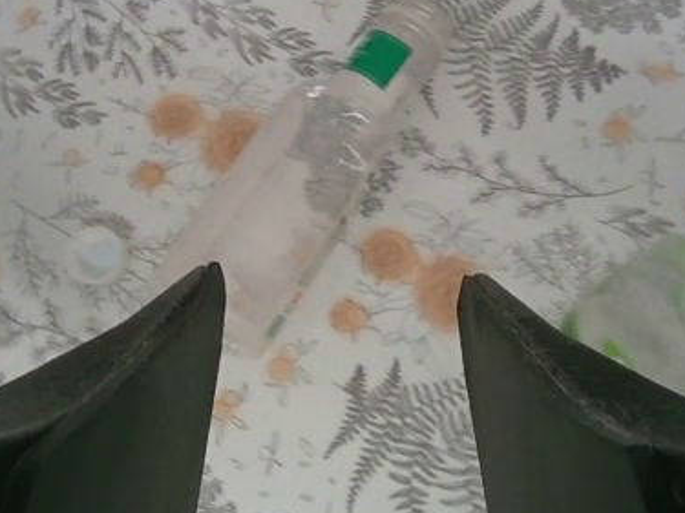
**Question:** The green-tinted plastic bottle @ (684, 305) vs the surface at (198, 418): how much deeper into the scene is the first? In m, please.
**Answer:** 0.107

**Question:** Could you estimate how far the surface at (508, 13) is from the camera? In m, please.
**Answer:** 0.412

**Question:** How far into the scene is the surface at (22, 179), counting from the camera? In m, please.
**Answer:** 0.413

